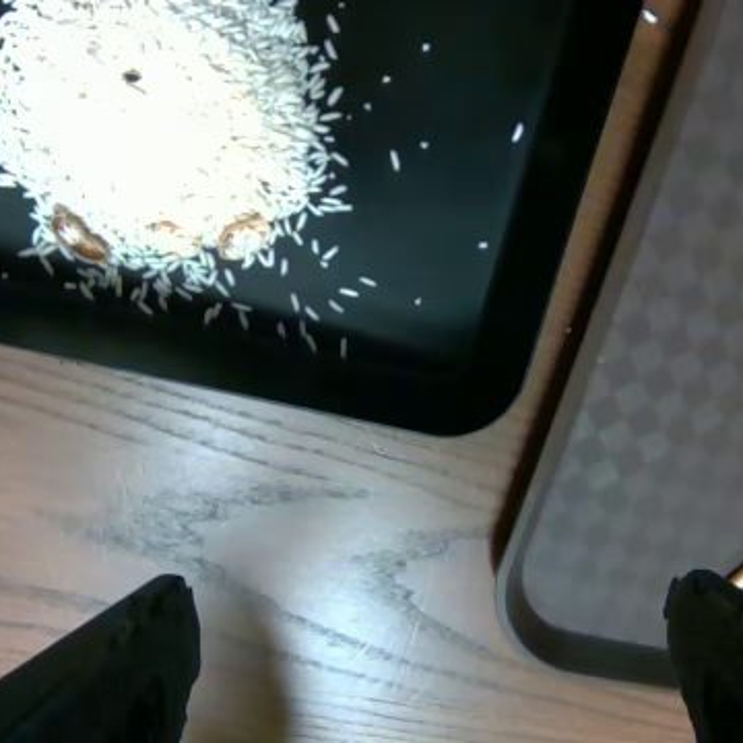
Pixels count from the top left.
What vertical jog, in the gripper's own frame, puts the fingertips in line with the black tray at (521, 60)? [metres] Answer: up by 0.067 metres
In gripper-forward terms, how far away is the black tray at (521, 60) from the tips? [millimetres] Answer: 185 millimetres
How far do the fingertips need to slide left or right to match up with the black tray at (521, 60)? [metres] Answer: right by 0.032 metres
